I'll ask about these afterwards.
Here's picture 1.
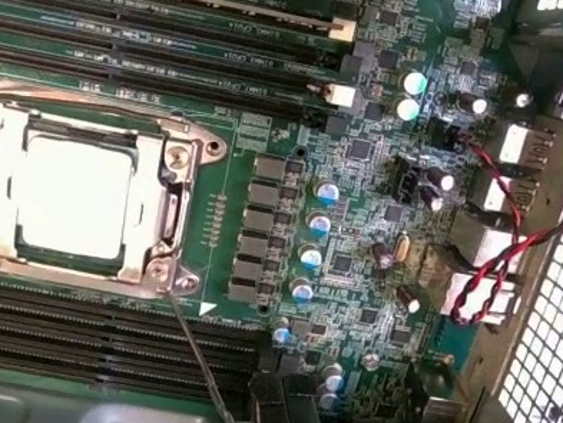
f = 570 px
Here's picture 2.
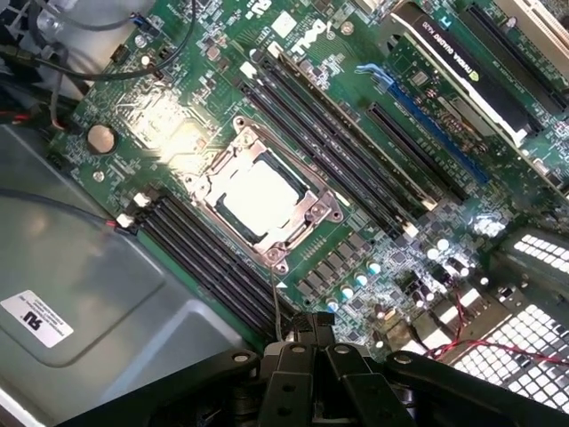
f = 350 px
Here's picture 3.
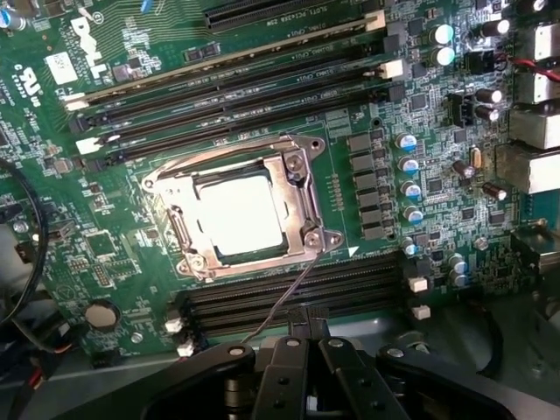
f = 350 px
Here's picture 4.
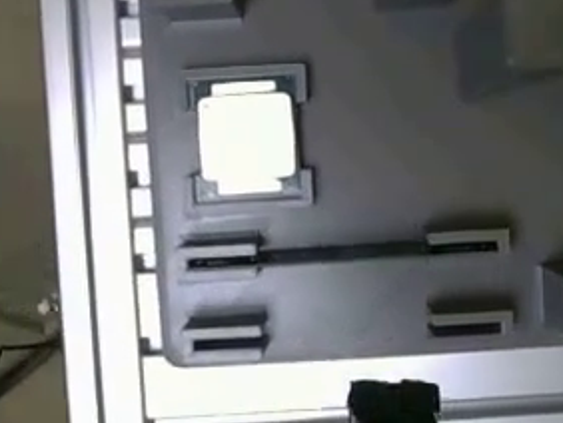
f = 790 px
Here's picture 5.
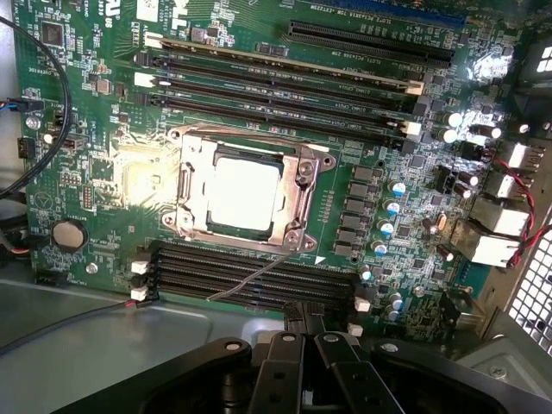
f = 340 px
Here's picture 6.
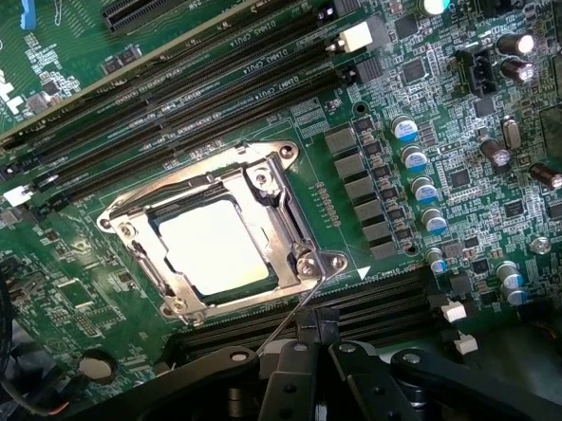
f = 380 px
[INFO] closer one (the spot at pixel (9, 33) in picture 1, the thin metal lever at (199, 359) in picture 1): The spot at pixel (9, 33) in picture 1
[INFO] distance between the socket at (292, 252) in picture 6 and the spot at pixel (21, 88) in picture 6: 13.2 centimetres
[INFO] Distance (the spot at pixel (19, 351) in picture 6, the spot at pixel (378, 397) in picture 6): 27.7 centimetres
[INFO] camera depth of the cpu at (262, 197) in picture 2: 24.5 centimetres
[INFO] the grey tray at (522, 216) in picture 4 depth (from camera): 35.4 centimetres
